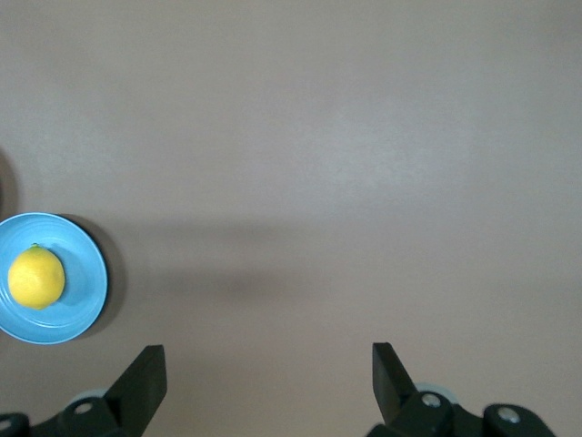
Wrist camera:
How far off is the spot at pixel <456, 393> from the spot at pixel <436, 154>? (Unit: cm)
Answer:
36.4 centimeters
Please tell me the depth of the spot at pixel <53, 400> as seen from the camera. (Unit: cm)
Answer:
56.3 centimeters
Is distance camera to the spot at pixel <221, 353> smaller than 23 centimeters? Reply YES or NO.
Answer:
NO
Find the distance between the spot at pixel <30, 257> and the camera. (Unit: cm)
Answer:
48.7 centimeters
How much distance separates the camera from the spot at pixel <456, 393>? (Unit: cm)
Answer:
53.4 centimeters
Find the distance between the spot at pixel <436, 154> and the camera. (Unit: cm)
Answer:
50.1 centimeters
